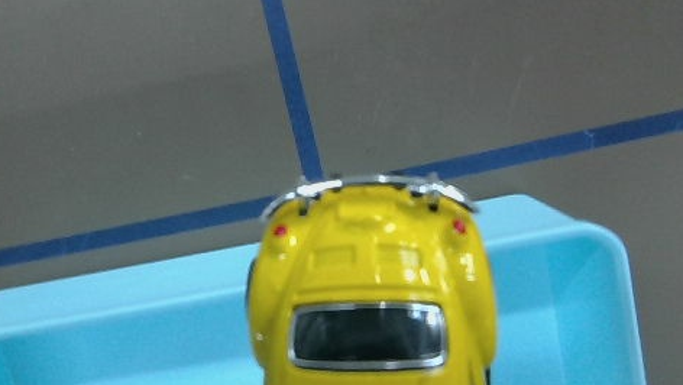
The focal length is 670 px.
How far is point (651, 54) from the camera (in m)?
0.307
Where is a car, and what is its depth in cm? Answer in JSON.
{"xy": [372, 297], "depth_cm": 11.2}
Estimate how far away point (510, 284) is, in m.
0.332
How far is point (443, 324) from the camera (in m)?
0.113
